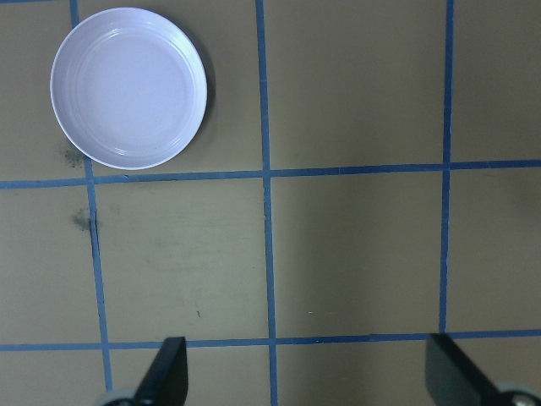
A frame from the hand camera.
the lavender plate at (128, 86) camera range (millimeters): 514
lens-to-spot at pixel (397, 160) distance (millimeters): 522
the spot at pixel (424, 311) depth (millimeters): 547
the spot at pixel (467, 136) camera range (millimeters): 517
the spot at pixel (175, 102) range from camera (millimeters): 515
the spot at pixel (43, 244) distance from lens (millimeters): 545
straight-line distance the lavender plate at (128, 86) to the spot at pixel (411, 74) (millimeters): 370
